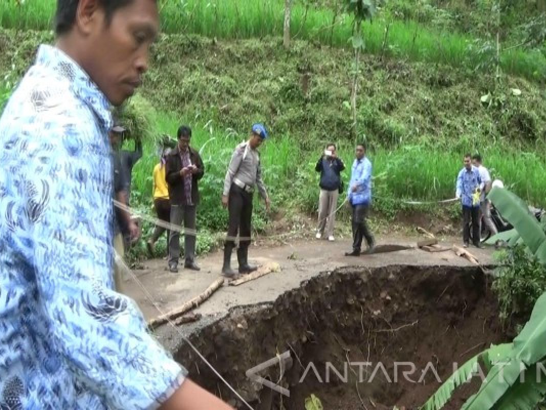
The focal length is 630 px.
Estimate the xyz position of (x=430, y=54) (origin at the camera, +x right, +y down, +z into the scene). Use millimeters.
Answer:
(3859, -3690, 15549)

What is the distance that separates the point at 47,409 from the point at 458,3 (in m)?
20.3

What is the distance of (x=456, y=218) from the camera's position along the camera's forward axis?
37.0 feet

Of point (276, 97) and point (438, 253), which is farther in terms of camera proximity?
point (276, 97)

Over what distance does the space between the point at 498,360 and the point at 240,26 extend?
11503 mm

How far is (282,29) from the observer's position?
14.7m

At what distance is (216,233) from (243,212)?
2.01 meters

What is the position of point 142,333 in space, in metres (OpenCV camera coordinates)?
(-0.14, 0.14, 0.67)

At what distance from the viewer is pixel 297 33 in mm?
14792

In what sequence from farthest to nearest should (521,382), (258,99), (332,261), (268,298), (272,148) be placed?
1. (258,99)
2. (272,148)
3. (332,261)
4. (268,298)
5. (521,382)

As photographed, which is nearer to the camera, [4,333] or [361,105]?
[4,333]

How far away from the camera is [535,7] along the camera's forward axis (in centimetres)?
1725

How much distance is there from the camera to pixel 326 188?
9.13 meters

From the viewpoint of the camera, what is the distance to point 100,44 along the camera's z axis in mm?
813

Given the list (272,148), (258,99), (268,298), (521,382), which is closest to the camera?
(521,382)

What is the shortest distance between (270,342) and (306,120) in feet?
23.7

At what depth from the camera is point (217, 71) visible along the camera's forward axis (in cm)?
1370

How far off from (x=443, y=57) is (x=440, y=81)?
78cm

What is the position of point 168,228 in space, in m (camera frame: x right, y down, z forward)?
(-1.05, 0.23, 6.35)

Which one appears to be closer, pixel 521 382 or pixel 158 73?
pixel 521 382

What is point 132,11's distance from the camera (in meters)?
0.80

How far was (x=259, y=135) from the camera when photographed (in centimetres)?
657

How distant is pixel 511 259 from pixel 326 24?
9.24m
